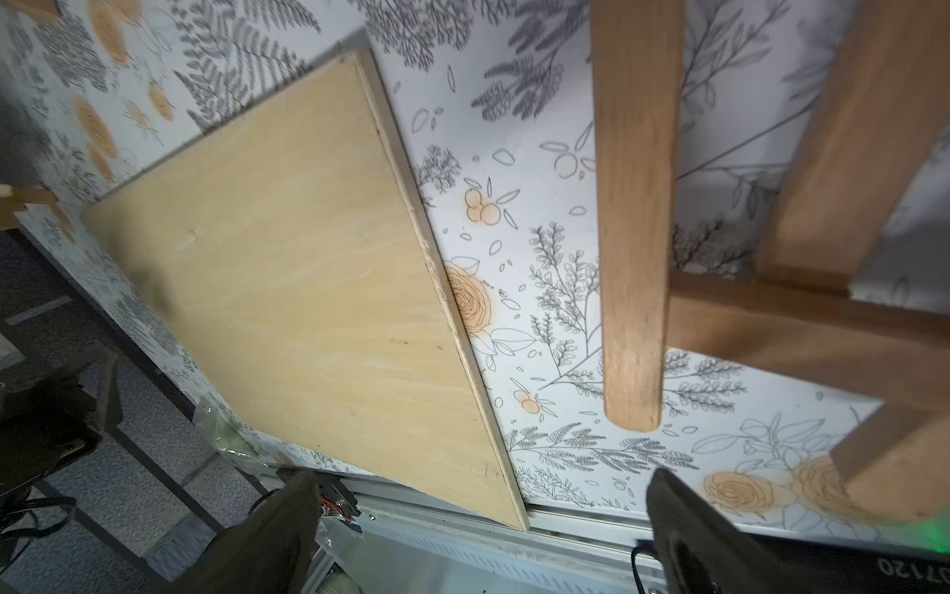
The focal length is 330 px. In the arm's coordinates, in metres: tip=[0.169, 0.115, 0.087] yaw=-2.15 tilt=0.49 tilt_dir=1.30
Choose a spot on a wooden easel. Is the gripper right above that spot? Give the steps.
Wooden easel: pixel (786, 324)
Going straight down, the gripper lands at: (561, 320)
Gap right in the picture ≈ 0.062 m
Gap up in the picture ≈ 0.042 m
Picture right, in the arm's axes = (cos(yaw), sin(yaw)) = (cos(-2.15), sin(-2.15)) = (-0.547, -0.837)
Picture up, in the arm's axes = (-sin(yaw), cos(yaw)) = (0.837, -0.547)
Move = gap right · picture right + gap up · picture up = 0.062 · (-0.547, -0.837) + 0.042 · (0.837, -0.547) = (0.001, -0.075) m
New position = tip + move = (0.169, 0.115) + (0.001, -0.075) = (0.170, 0.040) m
Length of the move = √(0.001² + (-0.075)²) = 0.075 m
Lined up (within 0.02 m)? 0.075 ≥ 0.02, so no
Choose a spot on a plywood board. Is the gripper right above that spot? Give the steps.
Plywood board: pixel (272, 242)
Going straight down, the gripper lands at: (561, 320)
Gap right in the picture ≈ -0.192 m
Gap up in the picture ≈ -0.001 m
Picture right, in the arm's axes = (cos(yaw), sin(yaw)) = (cos(-2.15), sin(-2.15)) = (-0.547, -0.837)
Picture up, in the arm's axes = (-sin(yaw), cos(yaw)) = (0.837, -0.547)
Move = gap right · picture right + gap up · picture up = -0.192 · (-0.547, -0.837) + (-0.001) · (0.837, -0.547) = (0.104, 0.161) m
New position = tip + move = (0.169, 0.115) + (0.104, 0.161) = (0.273, 0.276) m
Length of the move = √(0.104² + 0.161²) = 0.192 m
Lined up (within 0.02 m)? 0.192 ≥ 0.02, so no
